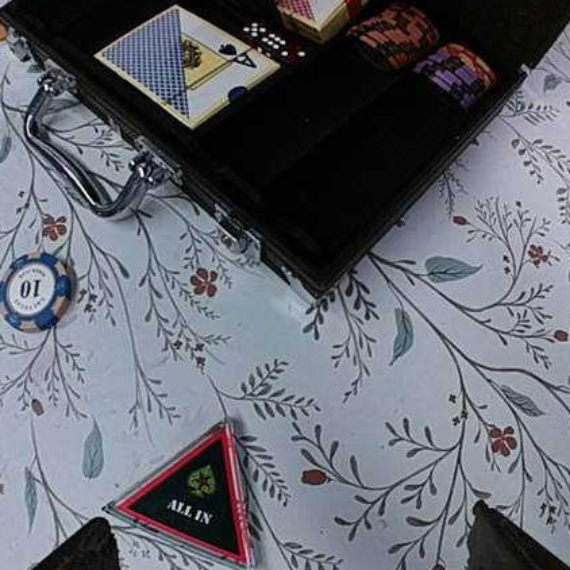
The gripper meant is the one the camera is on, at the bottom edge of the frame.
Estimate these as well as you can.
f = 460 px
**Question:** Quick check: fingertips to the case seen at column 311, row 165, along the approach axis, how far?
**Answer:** roughly 6.3 inches

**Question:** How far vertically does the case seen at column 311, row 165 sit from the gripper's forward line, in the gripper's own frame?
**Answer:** up by 2.3 inches

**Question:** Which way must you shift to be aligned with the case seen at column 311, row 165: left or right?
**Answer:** right

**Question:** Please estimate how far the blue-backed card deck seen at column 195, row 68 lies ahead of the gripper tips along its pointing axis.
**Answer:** roughly 7.6 inches

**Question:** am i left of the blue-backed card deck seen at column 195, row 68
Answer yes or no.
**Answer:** no

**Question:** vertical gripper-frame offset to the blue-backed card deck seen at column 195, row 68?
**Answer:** up by 4.3 inches

